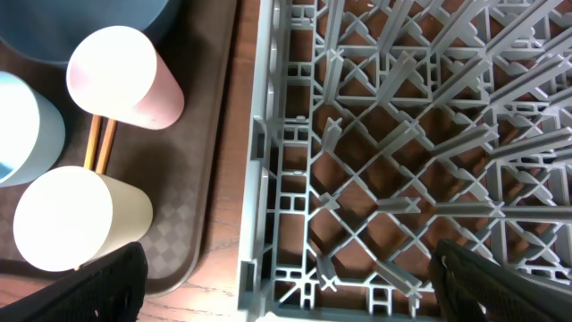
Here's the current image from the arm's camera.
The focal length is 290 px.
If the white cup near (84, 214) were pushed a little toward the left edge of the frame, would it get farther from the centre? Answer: yes
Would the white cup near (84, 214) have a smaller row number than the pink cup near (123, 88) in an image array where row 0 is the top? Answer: no
